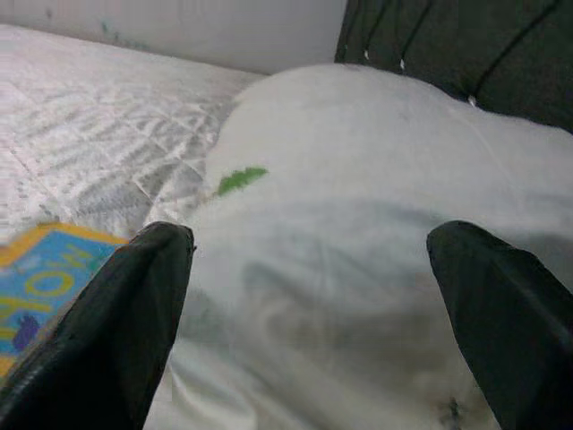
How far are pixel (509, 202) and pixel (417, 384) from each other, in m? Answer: 0.111
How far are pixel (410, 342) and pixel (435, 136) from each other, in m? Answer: 0.134
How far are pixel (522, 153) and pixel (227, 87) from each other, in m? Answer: 0.944
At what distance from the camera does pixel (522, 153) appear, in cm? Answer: 22.2
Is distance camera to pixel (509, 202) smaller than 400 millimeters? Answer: Yep.
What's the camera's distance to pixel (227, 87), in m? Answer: 1.052
